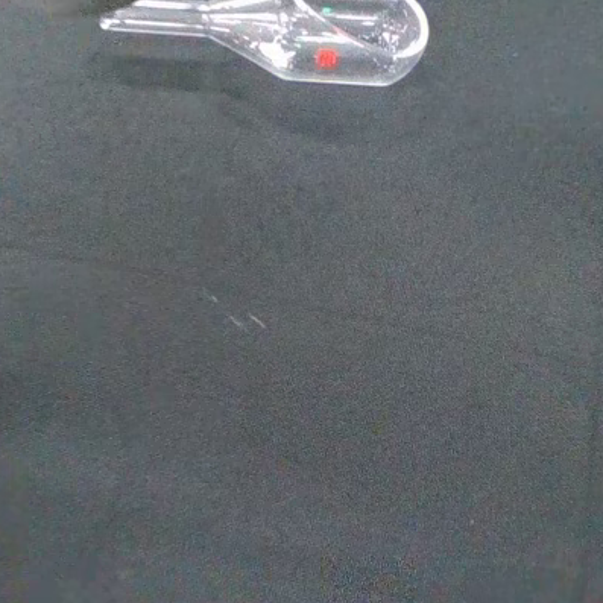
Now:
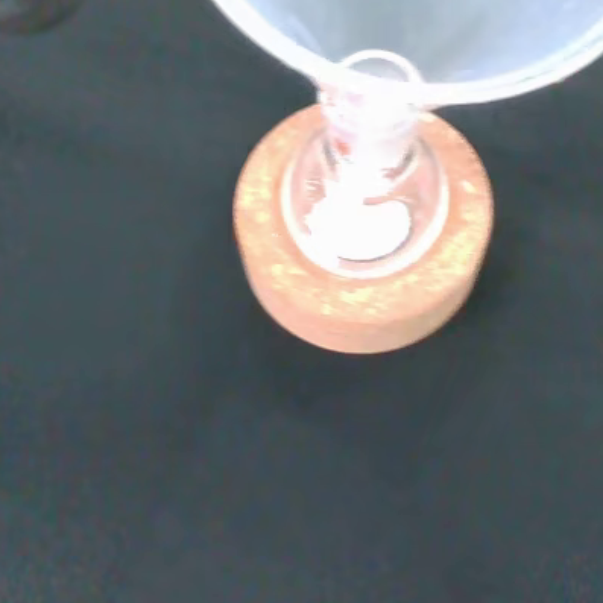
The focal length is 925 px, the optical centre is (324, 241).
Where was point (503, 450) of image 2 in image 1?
out of view
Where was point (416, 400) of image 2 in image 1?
out of view
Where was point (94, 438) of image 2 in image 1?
out of view
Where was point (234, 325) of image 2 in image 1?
out of view
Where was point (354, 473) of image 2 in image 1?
out of view
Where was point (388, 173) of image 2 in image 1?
out of view
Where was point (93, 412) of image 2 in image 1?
out of view
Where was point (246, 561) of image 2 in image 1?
out of view
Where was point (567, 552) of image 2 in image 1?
out of view
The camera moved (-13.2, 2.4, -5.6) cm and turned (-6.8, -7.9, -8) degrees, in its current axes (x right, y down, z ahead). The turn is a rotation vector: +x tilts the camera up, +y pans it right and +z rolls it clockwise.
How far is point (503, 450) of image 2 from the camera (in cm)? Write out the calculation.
In image 1: out of view, so can't triangulate
Estimated depth ≈ 28.5 cm
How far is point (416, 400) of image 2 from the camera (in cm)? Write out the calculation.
In image 1: out of view, so can't triangulate
Estimated depth ≈ 29.1 cm
